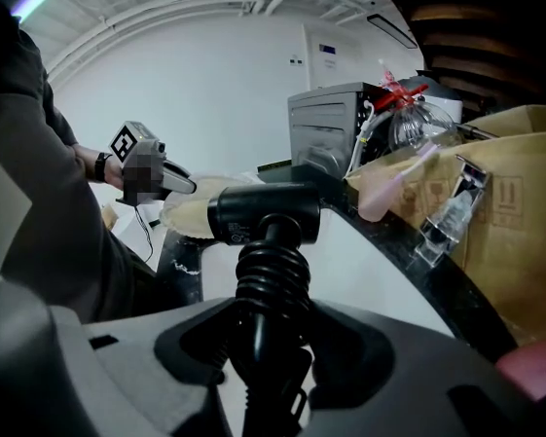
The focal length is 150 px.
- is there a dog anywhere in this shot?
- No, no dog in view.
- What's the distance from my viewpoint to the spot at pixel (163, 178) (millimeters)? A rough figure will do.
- 230 mm
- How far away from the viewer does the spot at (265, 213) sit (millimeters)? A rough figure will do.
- 136 mm
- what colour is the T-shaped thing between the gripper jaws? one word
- Black
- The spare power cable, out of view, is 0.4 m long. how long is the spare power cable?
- The spare power cable is 0.4 m long.
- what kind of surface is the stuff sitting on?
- It's on a white tabletop with a black edge.
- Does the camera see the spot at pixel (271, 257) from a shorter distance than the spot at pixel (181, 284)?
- Yep
